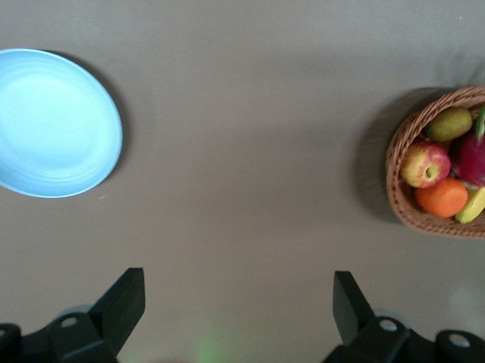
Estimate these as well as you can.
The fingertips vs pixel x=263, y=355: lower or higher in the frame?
higher
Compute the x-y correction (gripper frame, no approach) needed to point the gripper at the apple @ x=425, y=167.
25.5 centimetres right and 3.5 centimetres up
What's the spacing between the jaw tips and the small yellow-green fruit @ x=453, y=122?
about 43.4 centimetres
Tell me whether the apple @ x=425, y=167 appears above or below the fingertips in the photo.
above
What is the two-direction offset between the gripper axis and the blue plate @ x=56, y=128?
26.7 centimetres left and 9.1 centimetres up
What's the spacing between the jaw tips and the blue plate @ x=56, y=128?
about 39.7 centimetres
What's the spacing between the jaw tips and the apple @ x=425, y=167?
about 40.5 centimetres
